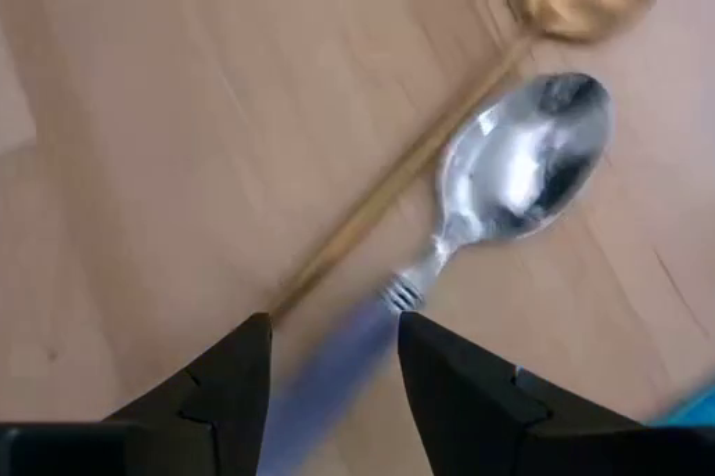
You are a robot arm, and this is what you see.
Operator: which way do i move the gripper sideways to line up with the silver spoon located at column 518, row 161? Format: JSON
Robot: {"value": "right"}
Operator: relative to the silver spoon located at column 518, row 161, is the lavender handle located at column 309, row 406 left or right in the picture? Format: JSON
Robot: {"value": "left"}
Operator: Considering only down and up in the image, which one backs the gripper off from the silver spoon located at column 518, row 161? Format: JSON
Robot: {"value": "down"}
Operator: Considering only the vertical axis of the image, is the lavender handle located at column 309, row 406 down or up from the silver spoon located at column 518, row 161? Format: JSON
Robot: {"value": "down"}
